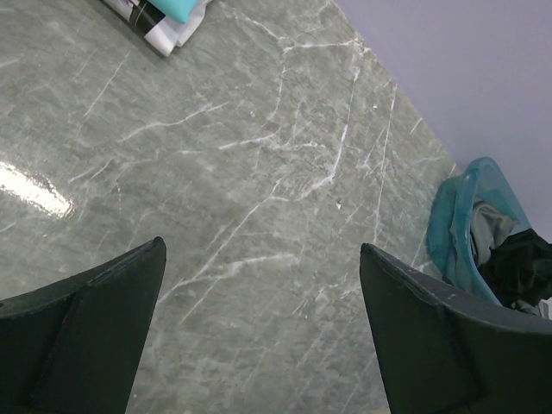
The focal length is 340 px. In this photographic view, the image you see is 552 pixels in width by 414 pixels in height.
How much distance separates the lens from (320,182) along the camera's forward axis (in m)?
0.460

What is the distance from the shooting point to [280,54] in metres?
0.440

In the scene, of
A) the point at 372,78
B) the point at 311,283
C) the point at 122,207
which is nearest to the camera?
the point at 122,207

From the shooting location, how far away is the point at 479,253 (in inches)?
26.27

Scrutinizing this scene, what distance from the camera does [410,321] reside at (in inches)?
3.65

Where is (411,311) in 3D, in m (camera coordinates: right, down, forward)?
(0.038, 0.028, 0.092)

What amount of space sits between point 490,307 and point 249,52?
401mm

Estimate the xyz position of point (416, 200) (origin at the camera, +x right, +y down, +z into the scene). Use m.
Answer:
(0.255, -0.016, 0.606)

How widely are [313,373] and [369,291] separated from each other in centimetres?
33.2

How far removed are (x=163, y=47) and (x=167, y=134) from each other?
0.080 meters

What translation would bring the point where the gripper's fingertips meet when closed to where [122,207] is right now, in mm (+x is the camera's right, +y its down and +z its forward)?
(-130, -19, 153)

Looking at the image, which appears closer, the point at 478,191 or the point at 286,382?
the point at 286,382

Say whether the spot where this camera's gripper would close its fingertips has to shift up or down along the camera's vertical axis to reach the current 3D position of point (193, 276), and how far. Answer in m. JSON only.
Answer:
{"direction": "down", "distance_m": 0.049}

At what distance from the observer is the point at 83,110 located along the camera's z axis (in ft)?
0.951

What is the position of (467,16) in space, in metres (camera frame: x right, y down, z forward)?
(0.276, -0.276, 0.479)

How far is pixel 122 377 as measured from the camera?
10.9cm

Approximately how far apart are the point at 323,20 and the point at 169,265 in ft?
1.373

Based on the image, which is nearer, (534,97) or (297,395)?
(297,395)

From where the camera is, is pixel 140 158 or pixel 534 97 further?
pixel 534 97

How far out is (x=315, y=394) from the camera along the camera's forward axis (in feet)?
1.365

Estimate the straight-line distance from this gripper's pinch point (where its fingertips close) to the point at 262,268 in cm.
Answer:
24.4

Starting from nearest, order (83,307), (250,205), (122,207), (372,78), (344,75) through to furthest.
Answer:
(83,307) → (122,207) → (250,205) → (344,75) → (372,78)

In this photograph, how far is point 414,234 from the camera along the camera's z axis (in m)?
0.593

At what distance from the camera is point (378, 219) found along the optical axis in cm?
53.2

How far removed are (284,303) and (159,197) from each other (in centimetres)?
19.0

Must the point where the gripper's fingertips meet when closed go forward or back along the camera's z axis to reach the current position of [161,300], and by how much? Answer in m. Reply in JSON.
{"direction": "forward", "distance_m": 0.165}

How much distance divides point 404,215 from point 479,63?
10.45 inches
